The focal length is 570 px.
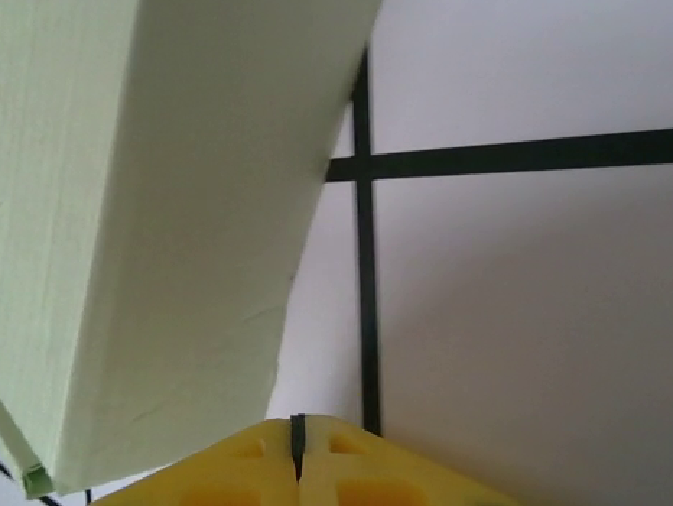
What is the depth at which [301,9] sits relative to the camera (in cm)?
7.7

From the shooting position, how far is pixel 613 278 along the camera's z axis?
7.2cm

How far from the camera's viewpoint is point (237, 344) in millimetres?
100

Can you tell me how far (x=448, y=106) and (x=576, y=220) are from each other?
0.078 ft

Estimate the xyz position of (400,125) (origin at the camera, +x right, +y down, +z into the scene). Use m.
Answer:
(0.010, -0.019, 0.087)

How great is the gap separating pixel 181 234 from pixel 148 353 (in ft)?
0.066

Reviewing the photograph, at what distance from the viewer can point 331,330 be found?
0.325 ft

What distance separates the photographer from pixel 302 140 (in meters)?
0.090

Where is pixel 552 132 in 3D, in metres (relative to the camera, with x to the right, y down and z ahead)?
(0.027, -0.015, 0.075)

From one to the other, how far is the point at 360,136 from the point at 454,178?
0.70 inches

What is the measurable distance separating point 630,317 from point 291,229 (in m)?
0.051

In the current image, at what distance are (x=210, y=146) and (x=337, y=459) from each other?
0.147 ft

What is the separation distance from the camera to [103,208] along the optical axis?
7.1cm

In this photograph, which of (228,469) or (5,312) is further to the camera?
(5,312)

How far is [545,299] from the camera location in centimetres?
7.7

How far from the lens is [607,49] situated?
0.070 metres

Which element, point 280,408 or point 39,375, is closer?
point 39,375

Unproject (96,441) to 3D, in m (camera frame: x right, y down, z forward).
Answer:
(-0.037, 0.029, 0.086)

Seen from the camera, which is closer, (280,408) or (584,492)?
(584,492)

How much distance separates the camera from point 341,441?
83 mm
